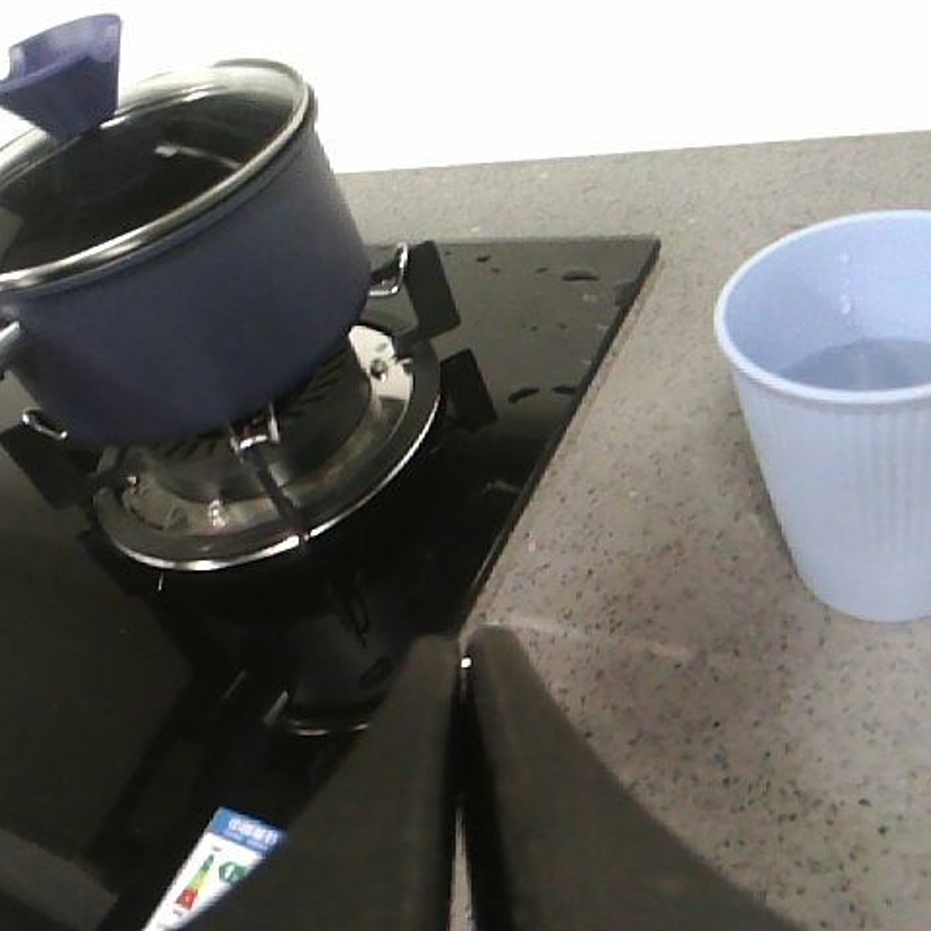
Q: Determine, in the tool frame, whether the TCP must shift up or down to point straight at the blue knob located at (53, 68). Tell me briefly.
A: Move the gripper up.
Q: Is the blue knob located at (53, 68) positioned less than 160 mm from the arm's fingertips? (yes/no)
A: no
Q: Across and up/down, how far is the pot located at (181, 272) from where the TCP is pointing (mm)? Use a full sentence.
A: For the TCP to aim directly at the pot located at (181, 272), the required in-plane correction is 99 mm left and 10 mm up.
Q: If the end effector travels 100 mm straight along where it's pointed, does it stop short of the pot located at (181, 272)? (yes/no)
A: yes
